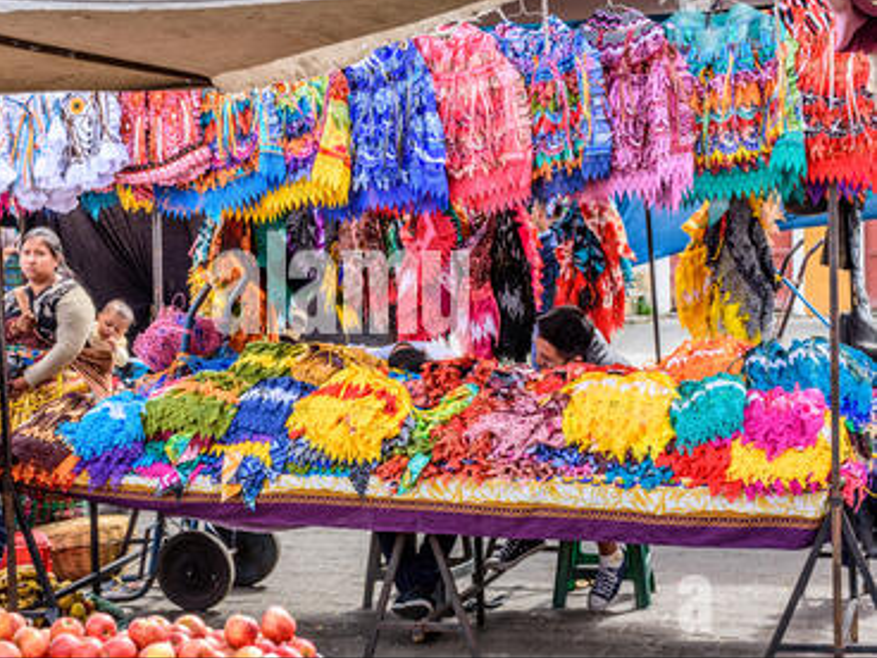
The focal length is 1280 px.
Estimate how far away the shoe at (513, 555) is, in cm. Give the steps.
Edge pixels: (487, 566), (544, 540)
Actual size across the view ≈ 30.8 cm
Size in pixels = sqrt((544 - 487)^2 + (566 - 540)^2) = 63 px
Depth = focal length * actual size / size in pixels = 1280 * 30.8 / 63 = 625.8 cm
